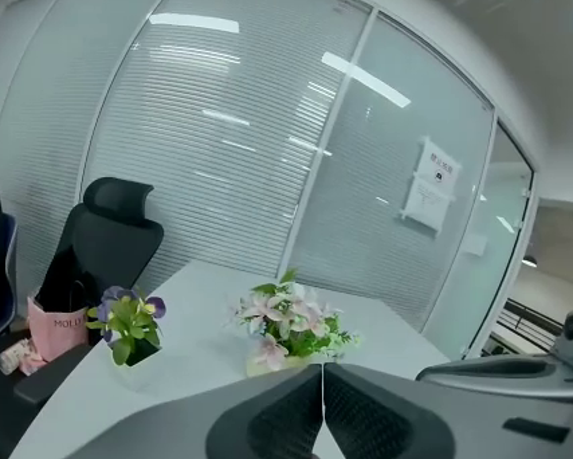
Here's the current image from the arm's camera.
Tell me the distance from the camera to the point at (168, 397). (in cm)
23.0

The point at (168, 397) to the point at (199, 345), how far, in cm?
14.4

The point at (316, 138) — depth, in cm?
90.8

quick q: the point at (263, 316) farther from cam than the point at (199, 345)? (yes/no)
No.

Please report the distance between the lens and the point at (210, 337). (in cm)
40.9

